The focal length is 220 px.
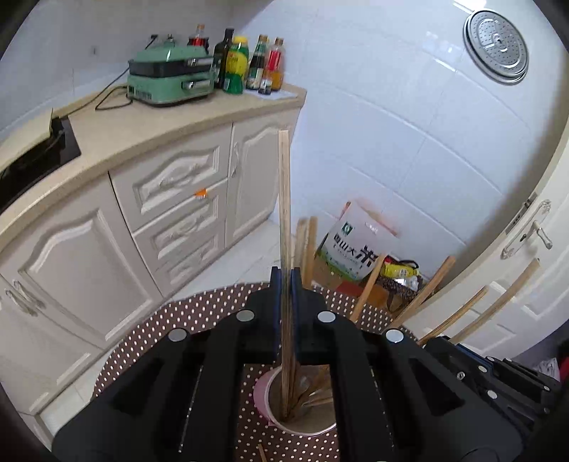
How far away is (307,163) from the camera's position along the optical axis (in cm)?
101.3

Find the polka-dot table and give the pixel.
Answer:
(170, 327)

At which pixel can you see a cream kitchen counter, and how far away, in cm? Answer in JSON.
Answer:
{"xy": [170, 124], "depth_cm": 45.1}

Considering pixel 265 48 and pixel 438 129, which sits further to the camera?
pixel 265 48

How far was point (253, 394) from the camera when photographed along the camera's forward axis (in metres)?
0.199

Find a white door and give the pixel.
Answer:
[526, 249]

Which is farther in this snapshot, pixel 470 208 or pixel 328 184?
pixel 328 184

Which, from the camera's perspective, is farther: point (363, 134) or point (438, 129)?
point (363, 134)

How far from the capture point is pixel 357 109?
74.8cm

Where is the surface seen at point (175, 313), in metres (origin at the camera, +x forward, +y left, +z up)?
(0.258, 0.153, -0.128)

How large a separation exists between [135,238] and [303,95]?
0.838 metres

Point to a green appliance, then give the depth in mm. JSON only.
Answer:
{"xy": [170, 76], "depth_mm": 453}

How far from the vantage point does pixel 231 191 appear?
2.729ft

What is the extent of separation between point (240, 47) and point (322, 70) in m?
0.339

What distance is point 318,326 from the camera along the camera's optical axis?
0.073 metres

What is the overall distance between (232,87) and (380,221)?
840mm

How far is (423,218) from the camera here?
2.643 feet

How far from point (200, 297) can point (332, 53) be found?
0.910 m

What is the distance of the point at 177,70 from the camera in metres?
0.450

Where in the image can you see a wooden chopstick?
[283, 199]

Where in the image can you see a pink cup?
(265, 402)

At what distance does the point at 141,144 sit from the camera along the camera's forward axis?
15.08 inches

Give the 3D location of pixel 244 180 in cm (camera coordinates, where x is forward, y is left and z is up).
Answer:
(86.4, 16.7, 16.5)
